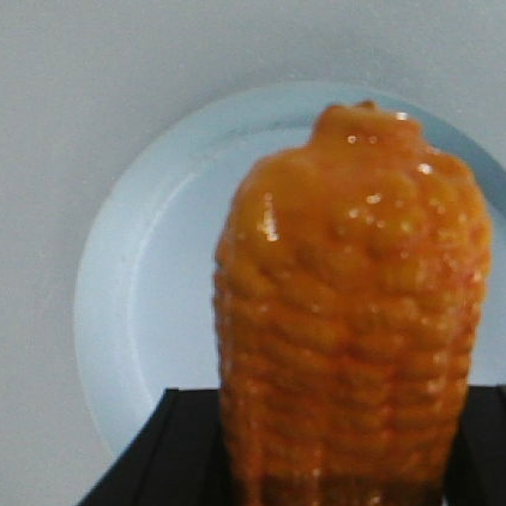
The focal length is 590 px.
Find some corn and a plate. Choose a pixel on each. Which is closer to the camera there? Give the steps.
Corn: pixel (351, 257), depth ~ 8.1 cm
Plate: pixel (144, 332), depth ~ 24.7 cm
Comparison: 8.1 < 24.7
Closer to the camera: corn
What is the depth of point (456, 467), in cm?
10.1
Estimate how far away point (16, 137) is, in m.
0.245
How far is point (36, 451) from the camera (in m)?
0.265
